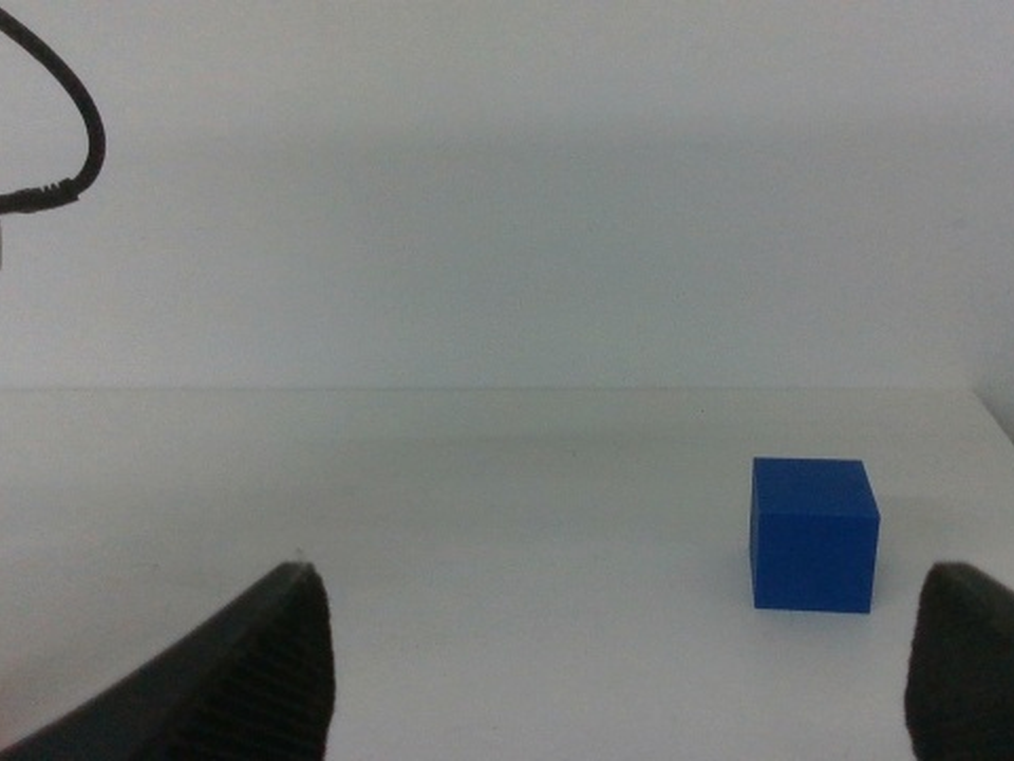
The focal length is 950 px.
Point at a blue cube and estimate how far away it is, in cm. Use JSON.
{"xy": [812, 510], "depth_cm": 41.1}
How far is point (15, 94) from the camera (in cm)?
61.9
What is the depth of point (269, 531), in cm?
50.6
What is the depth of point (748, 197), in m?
0.608
